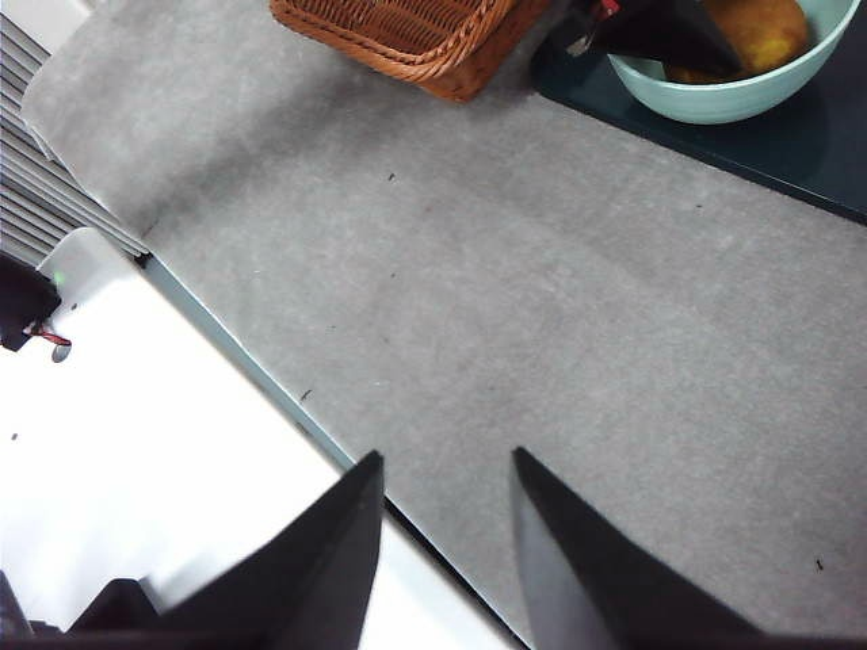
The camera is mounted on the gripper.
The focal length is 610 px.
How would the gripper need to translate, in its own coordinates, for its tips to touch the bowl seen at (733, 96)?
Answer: Right by 5.3 in, up by 2.6 in and forward by 8.0 in
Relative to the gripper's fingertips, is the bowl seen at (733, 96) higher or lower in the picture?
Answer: Higher
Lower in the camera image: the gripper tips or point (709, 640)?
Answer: Point (709, 640)
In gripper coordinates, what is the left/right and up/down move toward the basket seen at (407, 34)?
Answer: Left by 1.1 in and up by 4.2 in
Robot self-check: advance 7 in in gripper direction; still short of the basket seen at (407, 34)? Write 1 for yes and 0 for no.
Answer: 1
